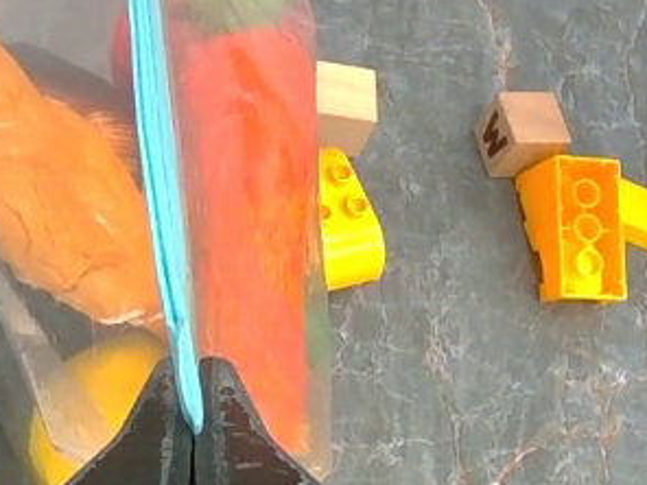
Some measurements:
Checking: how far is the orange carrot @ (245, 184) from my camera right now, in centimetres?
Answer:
Approx. 24.5 cm.
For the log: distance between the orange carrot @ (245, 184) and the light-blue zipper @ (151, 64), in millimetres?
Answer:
Approx. 94 mm.
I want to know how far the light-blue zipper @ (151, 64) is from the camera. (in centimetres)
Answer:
Approx. 15.3 cm.
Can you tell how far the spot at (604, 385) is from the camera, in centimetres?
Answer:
Approx. 42.7 cm.
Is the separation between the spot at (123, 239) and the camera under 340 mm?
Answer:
Yes.
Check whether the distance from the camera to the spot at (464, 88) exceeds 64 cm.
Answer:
No.
